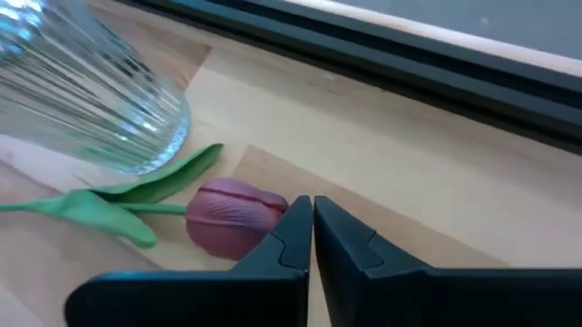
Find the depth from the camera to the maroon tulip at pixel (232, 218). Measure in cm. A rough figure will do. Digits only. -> 12
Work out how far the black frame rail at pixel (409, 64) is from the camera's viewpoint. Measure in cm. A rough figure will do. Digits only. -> 13
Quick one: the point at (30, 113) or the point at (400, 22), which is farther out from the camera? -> point at (400, 22)
